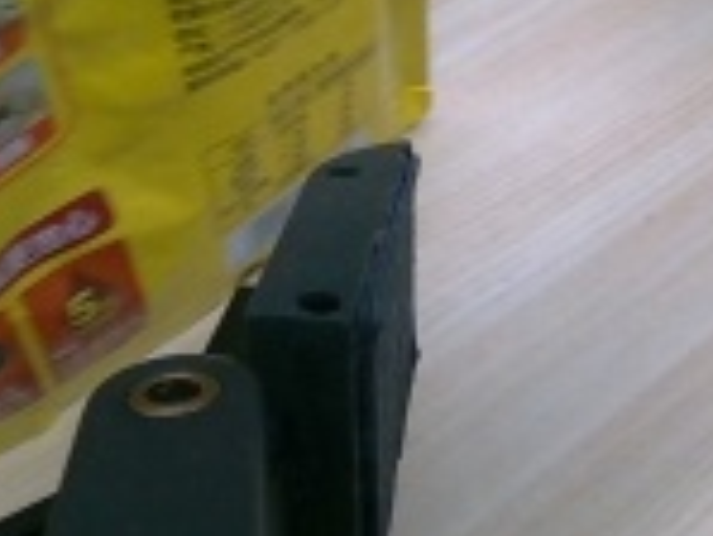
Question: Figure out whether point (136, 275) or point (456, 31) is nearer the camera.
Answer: point (136, 275)

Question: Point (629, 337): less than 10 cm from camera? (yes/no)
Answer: No

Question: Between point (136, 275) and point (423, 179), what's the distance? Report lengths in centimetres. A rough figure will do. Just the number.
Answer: 7

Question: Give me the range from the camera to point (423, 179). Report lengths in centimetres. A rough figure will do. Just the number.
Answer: 21

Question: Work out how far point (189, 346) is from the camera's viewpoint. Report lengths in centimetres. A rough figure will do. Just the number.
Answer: 19

